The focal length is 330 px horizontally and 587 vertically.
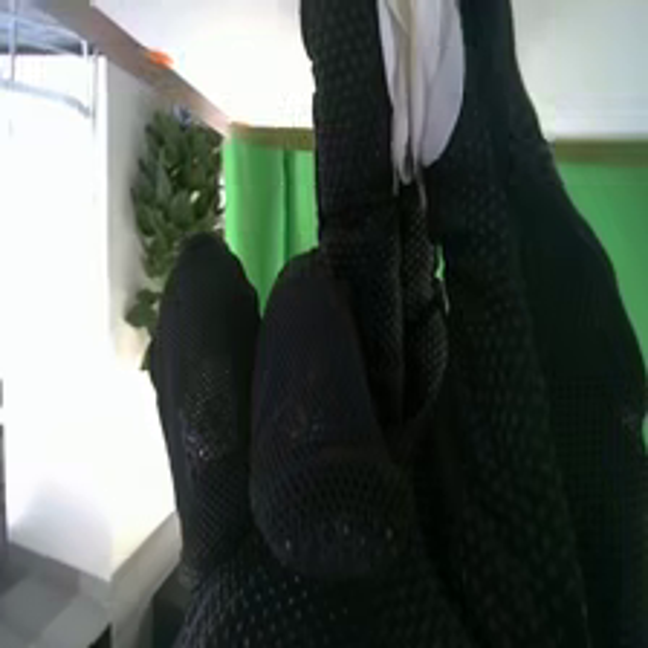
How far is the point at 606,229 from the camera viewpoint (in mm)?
938

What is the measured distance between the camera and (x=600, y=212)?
3.077 feet
